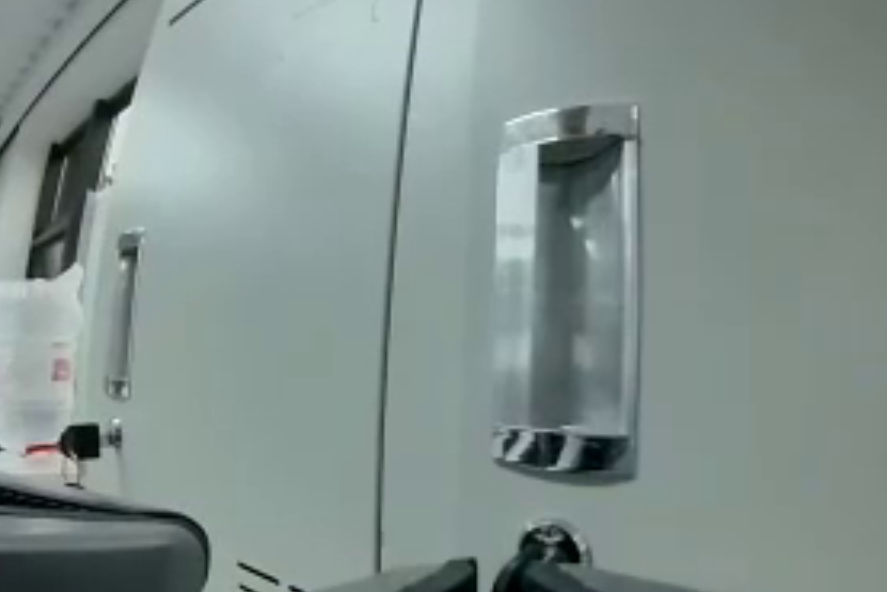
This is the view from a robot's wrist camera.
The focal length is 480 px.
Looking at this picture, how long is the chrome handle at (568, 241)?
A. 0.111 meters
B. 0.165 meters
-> A. 0.111 meters
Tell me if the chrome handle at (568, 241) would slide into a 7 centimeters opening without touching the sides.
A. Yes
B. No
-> A. Yes
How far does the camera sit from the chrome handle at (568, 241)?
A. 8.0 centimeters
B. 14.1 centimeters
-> B. 14.1 centimeters
